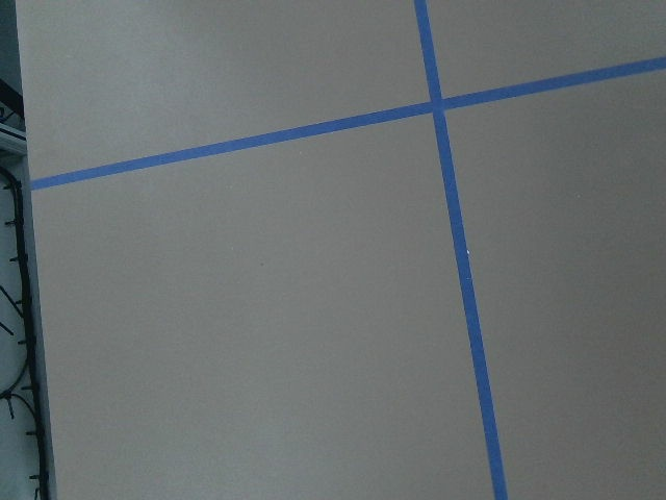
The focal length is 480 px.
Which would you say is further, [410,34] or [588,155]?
[410,34]

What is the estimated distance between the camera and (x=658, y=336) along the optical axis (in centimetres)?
37.7

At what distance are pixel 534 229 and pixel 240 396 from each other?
0.289 metres

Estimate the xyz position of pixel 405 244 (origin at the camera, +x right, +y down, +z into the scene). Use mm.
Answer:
(62, -7, 412)

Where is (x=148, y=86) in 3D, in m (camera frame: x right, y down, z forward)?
(-0.176, -0.157, 0.460)

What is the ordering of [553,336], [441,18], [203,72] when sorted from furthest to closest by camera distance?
[203,72]
[441,18]
[553,336]

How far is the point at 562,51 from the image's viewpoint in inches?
15.75

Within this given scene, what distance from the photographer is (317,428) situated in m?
0.416

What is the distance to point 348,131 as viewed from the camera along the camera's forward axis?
1.398 ft

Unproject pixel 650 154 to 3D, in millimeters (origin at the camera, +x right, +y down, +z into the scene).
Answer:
(254, -78, 385)

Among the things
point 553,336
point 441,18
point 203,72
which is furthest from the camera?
point 203,72

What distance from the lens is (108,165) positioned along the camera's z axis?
1.516ft

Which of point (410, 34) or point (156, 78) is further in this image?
point (156, 78)

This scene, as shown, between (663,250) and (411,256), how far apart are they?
19.6cm

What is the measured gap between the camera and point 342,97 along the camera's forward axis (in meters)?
0.428

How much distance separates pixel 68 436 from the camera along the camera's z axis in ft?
1.490

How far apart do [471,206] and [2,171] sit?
1372mm

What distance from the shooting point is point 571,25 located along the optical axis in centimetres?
40.0

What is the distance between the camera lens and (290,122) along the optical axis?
0.435m

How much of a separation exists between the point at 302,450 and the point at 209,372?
107 millimetres

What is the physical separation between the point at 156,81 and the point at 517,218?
0.352 metres

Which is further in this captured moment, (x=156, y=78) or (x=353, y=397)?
(x=156, y=78)

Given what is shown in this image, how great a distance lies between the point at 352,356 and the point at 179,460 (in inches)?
7.25
